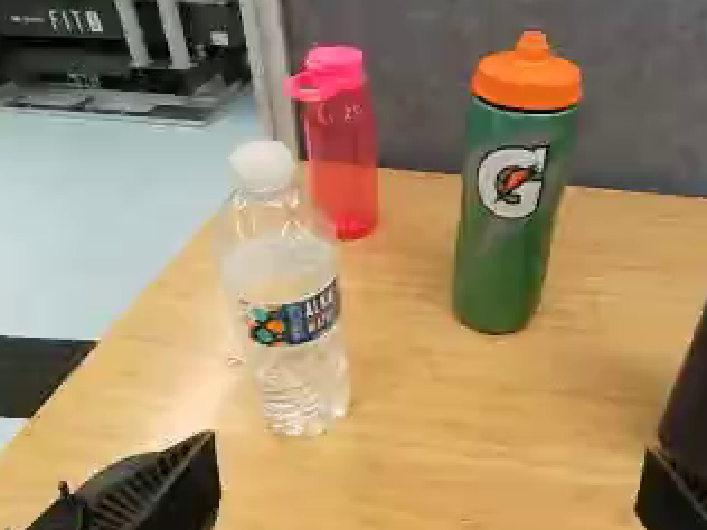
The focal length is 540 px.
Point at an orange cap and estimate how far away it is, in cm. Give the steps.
Pixel: (529, 72)
Edges: (475, 70), (580, 70)
Size in the image = 580 − 475 = 105 px
Actual size ≈ 6.5 cm
Depth = focal length × actual size / size in the image = 540 × 6.5 / 105 = 33.4 cm
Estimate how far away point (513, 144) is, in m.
0.337
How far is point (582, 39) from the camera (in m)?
0.578
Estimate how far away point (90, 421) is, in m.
0.365
